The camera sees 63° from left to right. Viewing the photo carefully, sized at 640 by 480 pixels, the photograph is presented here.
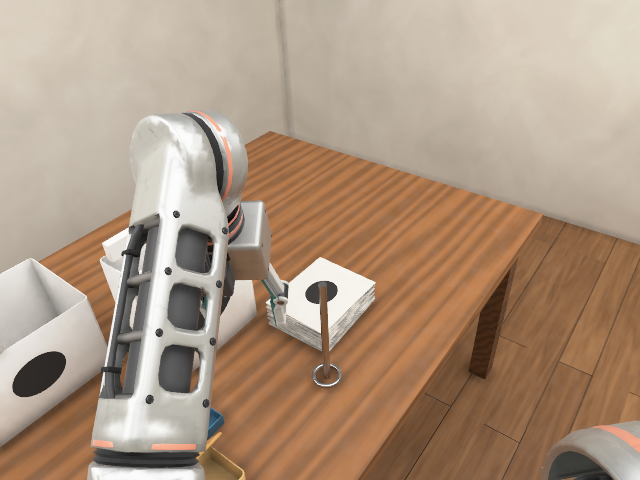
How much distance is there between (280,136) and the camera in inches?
86.15

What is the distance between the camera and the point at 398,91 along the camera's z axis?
10.167 ft

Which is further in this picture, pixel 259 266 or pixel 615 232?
pixel 615 232

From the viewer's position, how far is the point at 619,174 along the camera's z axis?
2584 mm

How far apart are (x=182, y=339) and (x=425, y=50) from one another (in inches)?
110.77

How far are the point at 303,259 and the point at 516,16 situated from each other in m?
1.780

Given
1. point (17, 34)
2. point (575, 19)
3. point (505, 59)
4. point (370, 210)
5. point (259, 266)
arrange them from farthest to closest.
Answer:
point (505, 59)
point (575, 19)
point (17, 34)
point (370, 210)
point (259, 266)

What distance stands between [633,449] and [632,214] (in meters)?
2.605

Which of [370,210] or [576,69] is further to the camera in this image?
[576,69]

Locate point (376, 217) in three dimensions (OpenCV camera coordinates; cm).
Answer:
(18.1, -7.2, 168.8)

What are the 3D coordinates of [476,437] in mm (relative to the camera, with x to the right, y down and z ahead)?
(556, 701, 1866)

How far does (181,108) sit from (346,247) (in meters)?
1.800

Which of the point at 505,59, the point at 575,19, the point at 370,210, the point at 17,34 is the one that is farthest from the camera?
the point at 505,59

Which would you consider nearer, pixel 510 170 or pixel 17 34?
pixel 17 34

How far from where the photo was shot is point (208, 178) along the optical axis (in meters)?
0.407

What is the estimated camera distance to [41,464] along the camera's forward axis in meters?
1.044

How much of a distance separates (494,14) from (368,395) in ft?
7.044

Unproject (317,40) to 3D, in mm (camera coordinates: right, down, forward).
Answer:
(-16, -1239, 3263)

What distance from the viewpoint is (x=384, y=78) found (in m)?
3.112

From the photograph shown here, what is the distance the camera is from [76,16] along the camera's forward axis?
2.314 metres

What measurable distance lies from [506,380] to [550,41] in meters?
1.578

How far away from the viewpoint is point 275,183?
6.179 feet

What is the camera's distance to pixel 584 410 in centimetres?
193.7
